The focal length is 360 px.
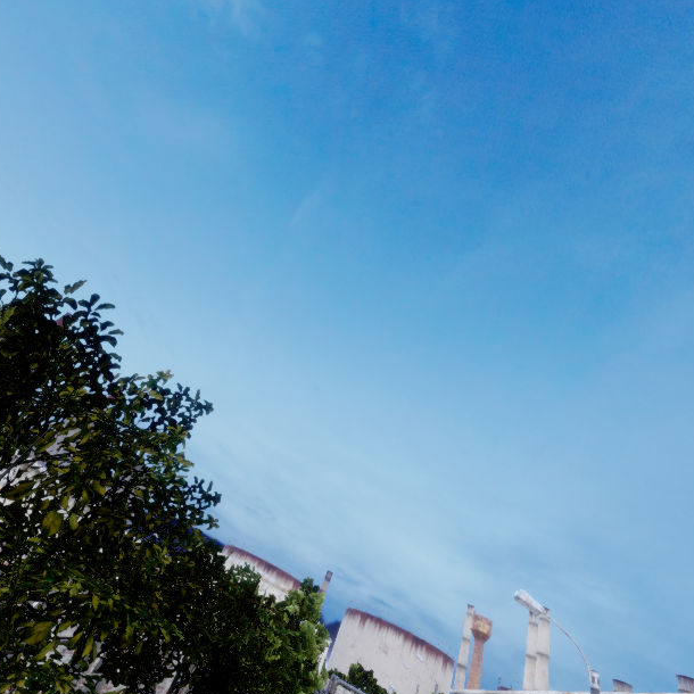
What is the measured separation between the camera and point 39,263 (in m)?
4.99

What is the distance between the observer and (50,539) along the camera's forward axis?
14.1 feet

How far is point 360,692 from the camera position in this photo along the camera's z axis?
61560mm

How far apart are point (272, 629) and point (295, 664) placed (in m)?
11.6

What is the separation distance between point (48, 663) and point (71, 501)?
4429 cm

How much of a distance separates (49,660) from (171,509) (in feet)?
5.50

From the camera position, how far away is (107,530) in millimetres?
4257

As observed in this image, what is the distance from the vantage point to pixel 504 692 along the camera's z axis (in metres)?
29.0

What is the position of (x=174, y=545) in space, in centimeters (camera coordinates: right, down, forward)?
(-323, 373, 685)

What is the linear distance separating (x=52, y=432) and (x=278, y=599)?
62.2 m

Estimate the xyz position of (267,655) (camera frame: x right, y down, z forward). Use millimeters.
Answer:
(-2787, 10896, 12886)

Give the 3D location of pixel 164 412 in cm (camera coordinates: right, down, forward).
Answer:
(-301, 108, 601)

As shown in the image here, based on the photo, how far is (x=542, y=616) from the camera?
7869 cm

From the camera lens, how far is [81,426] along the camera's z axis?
4.07 meters

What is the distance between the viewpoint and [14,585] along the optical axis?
2.92 meters

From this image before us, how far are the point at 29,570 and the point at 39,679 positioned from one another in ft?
3.91

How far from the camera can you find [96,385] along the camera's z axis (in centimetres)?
406
